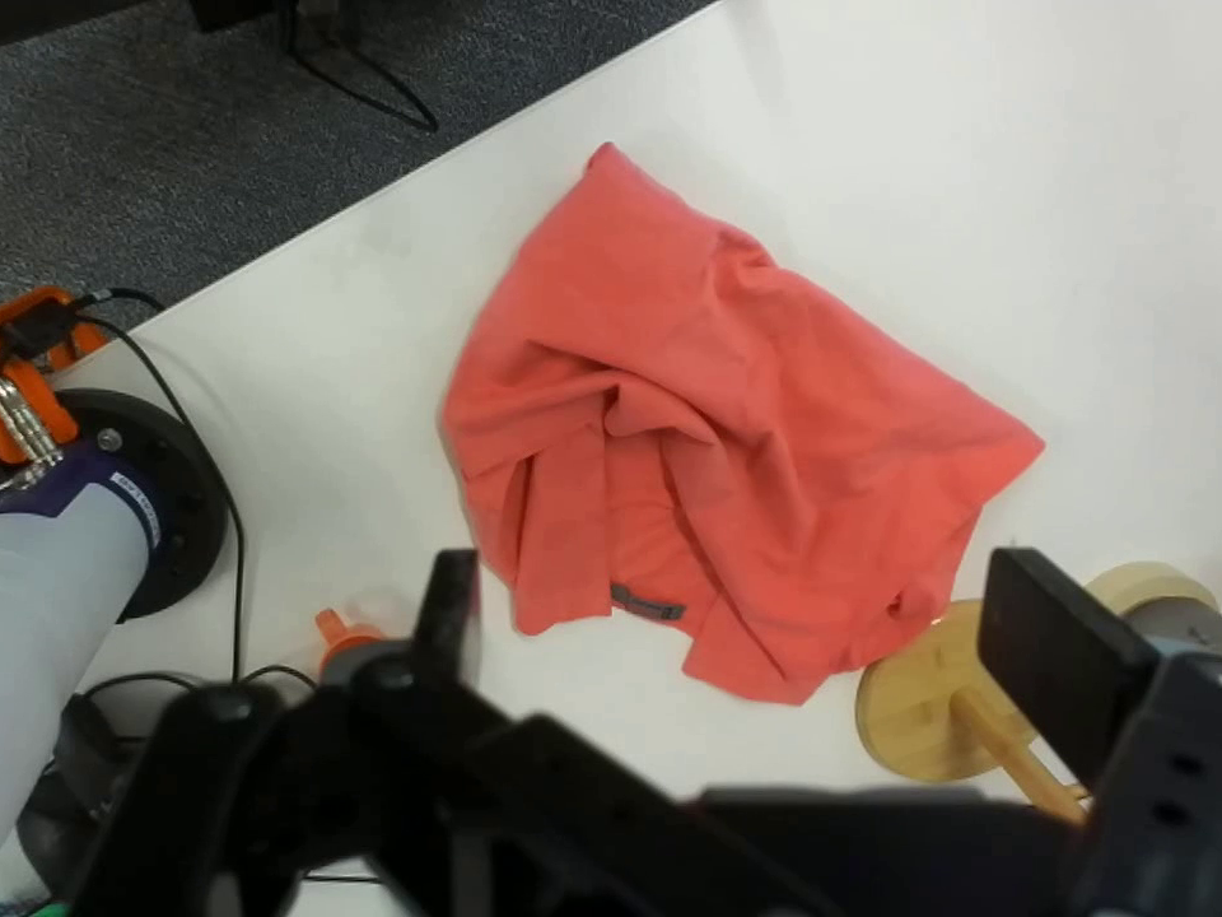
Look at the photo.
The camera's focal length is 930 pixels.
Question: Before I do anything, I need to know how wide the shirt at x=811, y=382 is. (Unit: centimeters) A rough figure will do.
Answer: ~27 centimeters

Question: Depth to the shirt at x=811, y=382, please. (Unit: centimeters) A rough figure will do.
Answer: ~61 centimeters

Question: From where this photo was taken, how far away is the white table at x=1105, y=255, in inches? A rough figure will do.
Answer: ~25 inches

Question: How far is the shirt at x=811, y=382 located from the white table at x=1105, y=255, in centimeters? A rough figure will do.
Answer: ~22 centimeters

